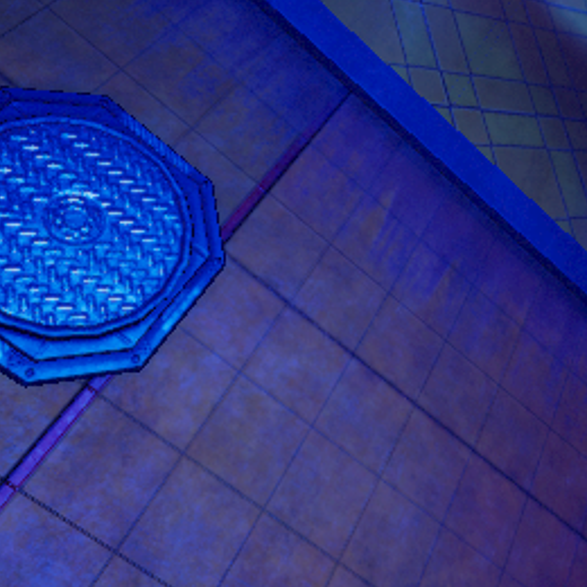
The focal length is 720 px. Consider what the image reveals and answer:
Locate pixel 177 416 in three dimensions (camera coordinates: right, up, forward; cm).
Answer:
(-74, -83, 546)

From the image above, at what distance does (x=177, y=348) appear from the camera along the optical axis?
5595 millimetres

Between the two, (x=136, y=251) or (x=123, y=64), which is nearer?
(x=136, y=251)

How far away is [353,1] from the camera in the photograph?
23.8ft

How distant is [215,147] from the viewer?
621cm

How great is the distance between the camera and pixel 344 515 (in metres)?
5.74

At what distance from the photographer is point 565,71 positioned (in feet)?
28.0

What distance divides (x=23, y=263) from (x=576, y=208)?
5643mm

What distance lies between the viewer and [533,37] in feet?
27.7

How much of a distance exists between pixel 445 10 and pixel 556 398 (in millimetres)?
4495

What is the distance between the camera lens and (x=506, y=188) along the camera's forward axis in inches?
290

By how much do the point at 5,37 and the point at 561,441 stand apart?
587cm

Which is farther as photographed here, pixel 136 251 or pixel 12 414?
pixel 136 251

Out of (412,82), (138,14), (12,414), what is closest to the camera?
(12,414)

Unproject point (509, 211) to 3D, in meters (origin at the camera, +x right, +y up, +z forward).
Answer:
(2.29, 0.87, 7.28)

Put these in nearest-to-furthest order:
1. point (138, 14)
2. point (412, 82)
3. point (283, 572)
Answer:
1. point (283, 572)
2. point (138, 14)
3. point (412, 82)

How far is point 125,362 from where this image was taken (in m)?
5.38

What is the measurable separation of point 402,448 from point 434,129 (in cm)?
318

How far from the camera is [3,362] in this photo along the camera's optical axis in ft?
16.7

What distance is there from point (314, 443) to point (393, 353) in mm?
1073

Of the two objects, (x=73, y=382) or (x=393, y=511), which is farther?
(x=393, y=511)

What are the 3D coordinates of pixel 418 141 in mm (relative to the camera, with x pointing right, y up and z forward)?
(1279, 1543, 7047)

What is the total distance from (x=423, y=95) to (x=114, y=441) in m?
4.41
